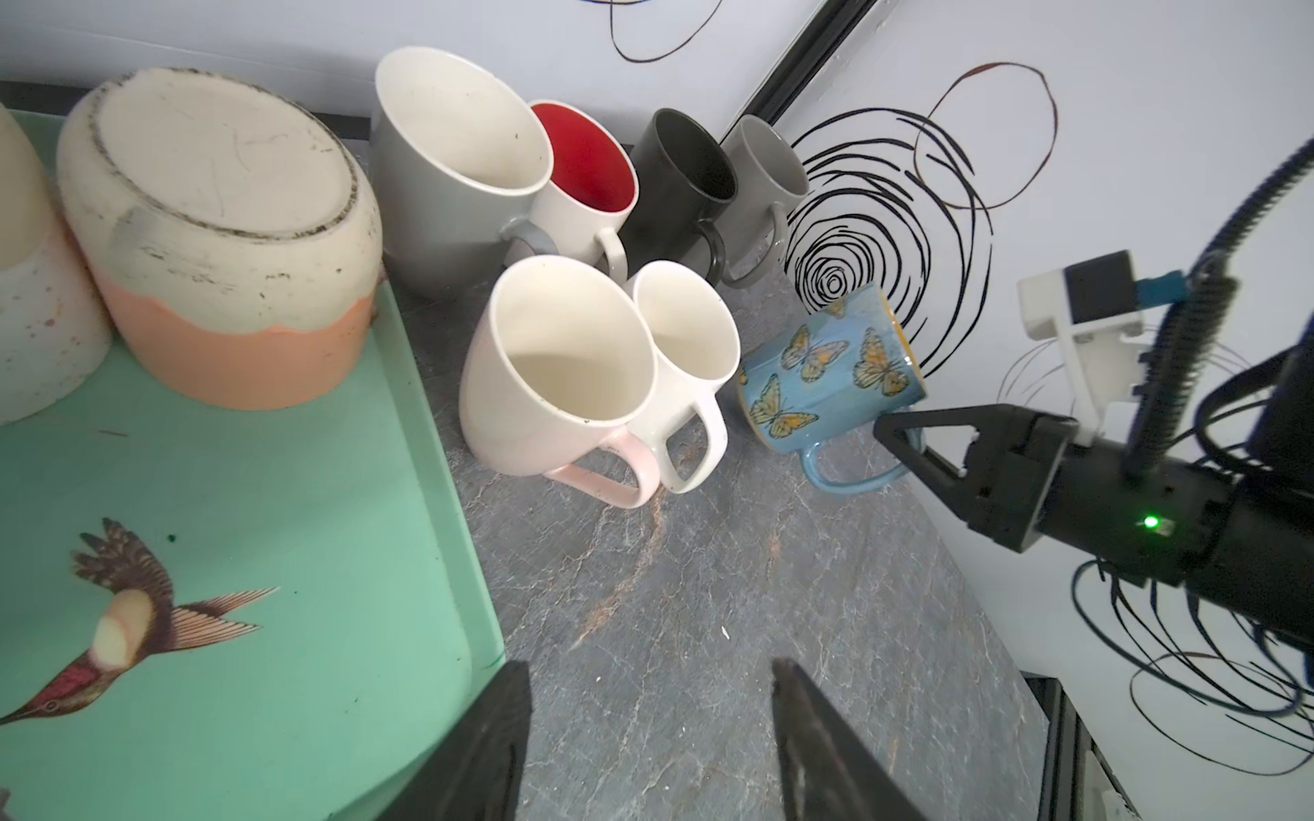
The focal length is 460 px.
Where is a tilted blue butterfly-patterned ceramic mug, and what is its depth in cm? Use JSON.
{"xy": [824, 375], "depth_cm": 31.2}
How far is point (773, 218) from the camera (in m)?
0.371
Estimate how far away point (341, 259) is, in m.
0.168
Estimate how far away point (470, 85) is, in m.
0.234
